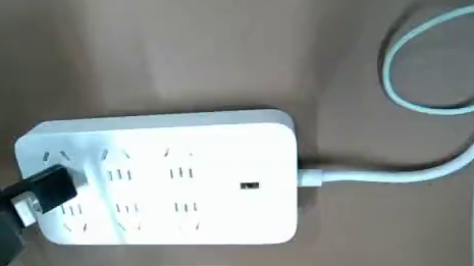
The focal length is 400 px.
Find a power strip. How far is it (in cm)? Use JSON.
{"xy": [190, 178], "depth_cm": 25.2}
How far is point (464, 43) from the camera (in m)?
0.229
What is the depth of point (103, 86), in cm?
26.0
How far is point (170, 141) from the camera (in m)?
0.242
